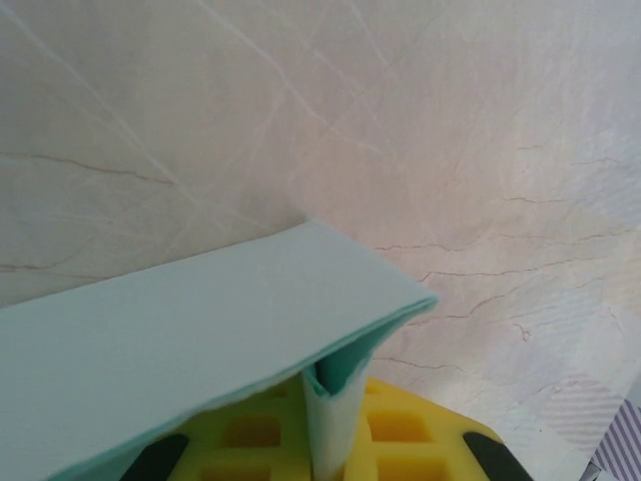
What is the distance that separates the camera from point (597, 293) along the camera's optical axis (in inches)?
7.97

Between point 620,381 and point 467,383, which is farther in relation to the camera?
point 620,381

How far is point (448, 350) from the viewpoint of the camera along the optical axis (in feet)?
0.450

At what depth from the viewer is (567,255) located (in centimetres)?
16.2

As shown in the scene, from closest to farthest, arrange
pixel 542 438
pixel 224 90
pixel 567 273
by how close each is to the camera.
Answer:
pixel 224 90, pixel 567 273, pixel 542 438

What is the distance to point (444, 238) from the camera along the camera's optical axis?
0.362 ft

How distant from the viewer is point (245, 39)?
0.061 meters

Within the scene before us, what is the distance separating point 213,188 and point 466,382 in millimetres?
135

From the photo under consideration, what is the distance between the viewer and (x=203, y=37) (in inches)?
2.29

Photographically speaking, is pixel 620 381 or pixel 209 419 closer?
pixel 209 419

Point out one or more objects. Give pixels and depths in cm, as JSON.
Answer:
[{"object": "paper box", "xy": [200, 341], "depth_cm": 5.2}]

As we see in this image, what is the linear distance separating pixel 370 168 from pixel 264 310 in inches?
1.70

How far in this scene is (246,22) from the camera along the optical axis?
0.060m

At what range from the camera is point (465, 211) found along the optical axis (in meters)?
0.111

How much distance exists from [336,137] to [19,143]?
51 mm

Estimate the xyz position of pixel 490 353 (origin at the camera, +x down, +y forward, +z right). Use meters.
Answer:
(0.045, 0.158, 0.070)

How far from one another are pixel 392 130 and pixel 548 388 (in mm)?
207

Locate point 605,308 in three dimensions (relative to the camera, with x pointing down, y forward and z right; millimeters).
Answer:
(37, 220, 164)
